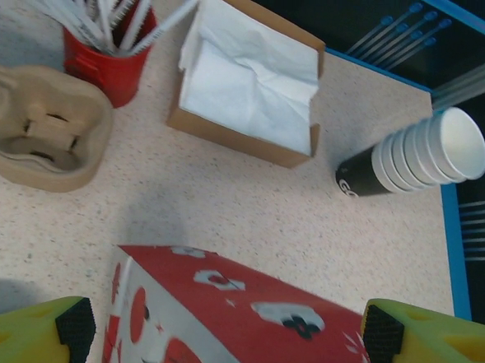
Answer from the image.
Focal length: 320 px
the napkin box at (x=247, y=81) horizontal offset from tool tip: right by 2.7cm
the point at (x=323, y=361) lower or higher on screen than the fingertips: lower
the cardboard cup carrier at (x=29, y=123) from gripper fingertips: 32.0cm
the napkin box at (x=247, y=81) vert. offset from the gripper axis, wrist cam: up by 1.4cm
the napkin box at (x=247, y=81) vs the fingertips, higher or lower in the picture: higher
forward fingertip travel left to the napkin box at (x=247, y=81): 40.1cm
